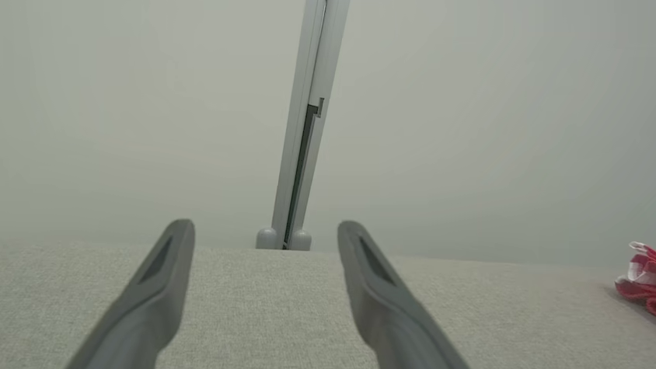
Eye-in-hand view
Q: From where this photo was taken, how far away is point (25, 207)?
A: Looks like 64.0 centimeters.
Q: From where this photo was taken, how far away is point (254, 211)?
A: Looks like 74.2 centimeters.
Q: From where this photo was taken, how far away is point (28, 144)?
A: Looks like 60.2 centimeters.
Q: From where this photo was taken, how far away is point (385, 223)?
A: Looks like 81.9 centimeters.
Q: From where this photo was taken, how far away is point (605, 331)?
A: Looks like 40.9 centimeters.
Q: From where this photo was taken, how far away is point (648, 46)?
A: Looks like 78.3 centimeters.
